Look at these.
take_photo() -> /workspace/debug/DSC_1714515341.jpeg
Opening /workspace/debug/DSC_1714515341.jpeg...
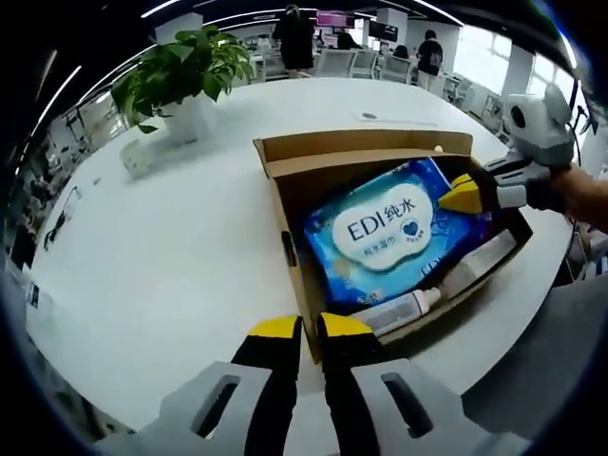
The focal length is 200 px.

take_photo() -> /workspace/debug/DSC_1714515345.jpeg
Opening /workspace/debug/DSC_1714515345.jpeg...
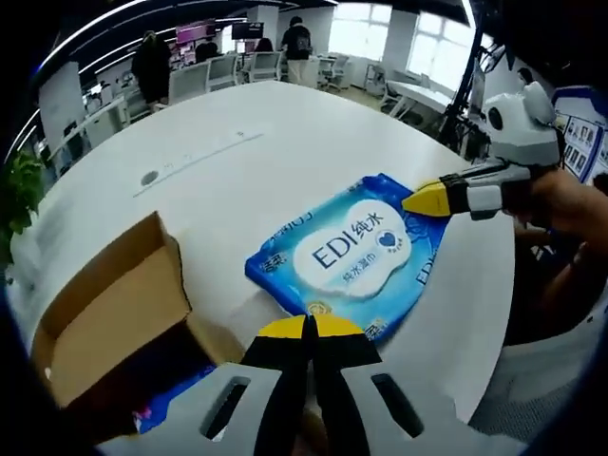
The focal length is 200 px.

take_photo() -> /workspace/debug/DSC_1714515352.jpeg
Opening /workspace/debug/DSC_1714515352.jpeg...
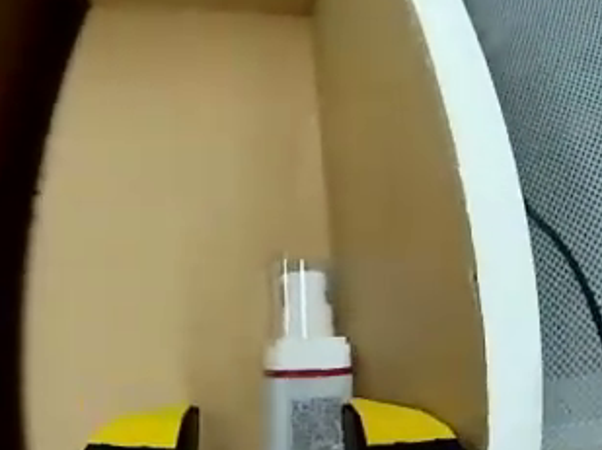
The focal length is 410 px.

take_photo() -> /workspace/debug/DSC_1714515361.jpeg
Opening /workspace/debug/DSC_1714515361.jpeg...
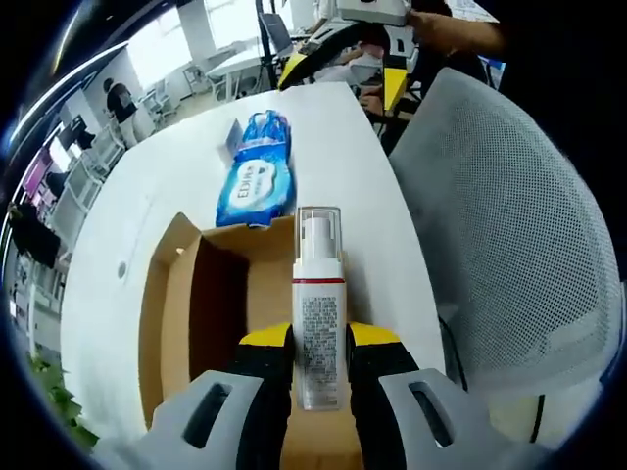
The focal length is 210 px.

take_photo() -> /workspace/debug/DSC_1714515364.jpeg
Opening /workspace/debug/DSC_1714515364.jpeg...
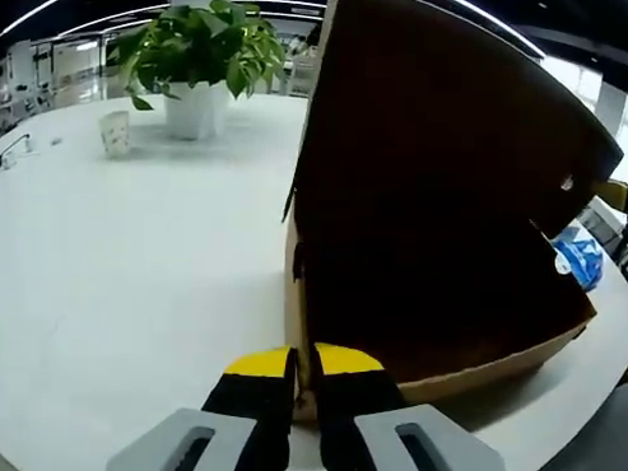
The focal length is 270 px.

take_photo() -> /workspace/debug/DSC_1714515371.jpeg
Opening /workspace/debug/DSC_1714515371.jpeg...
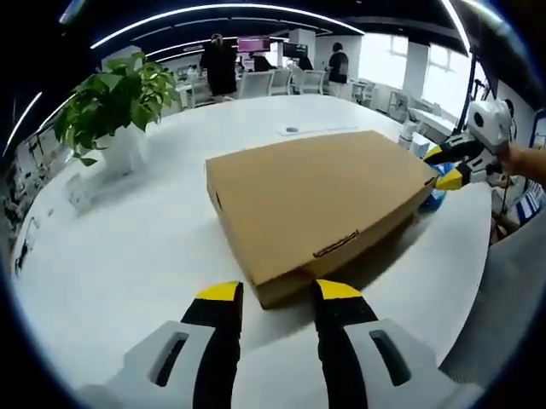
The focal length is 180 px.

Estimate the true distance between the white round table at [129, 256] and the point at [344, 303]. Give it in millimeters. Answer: Approx. 275mm.
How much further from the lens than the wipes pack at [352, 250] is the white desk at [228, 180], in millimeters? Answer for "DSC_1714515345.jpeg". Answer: Approx. 122mm.
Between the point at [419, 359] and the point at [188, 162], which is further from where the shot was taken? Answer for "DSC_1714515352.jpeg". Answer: The point at [188, 162].
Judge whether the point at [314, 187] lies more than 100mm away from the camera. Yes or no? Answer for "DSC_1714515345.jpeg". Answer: Yes.
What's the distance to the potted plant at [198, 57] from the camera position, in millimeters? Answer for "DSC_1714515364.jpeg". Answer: Approx. 355mm.
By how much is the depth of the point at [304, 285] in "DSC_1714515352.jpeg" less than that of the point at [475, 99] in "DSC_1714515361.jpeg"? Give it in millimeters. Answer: 39mm.
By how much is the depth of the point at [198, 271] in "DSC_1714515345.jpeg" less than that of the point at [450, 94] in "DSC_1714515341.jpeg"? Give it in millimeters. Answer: 2670mm.
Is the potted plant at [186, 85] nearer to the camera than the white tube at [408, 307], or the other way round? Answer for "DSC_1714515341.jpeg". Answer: The white tube.
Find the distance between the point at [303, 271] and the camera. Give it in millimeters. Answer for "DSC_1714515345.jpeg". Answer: Approx. 147mm.
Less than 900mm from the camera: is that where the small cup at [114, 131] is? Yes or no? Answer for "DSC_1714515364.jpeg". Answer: Yes.
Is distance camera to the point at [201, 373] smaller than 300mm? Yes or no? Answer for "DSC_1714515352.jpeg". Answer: Yes.
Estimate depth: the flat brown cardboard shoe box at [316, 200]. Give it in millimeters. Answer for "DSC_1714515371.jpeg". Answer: Approx. 141mm.
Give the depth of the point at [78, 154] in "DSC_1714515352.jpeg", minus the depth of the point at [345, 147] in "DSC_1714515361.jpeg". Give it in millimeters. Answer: -246mm.
